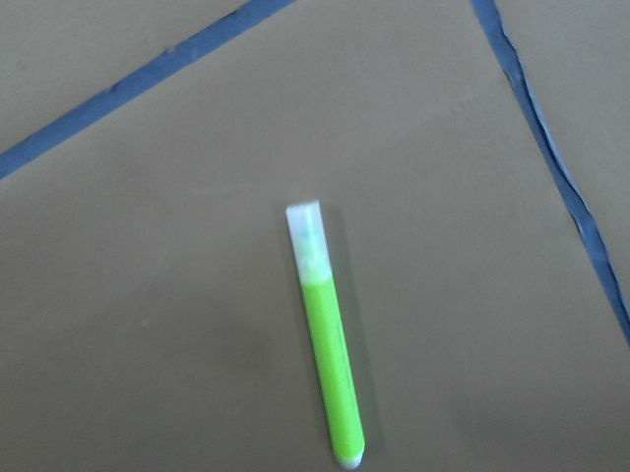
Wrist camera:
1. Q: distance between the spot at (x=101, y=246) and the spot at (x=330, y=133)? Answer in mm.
124 millimeters.
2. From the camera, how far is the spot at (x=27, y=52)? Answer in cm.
20.7 centimeters.
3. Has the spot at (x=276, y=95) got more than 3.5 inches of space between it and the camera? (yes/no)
Yes.
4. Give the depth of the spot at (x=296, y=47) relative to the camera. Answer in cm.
20.9 centimeters.
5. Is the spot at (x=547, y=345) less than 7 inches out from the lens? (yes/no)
No.
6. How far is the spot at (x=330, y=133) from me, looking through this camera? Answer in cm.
21.6 centimeters.
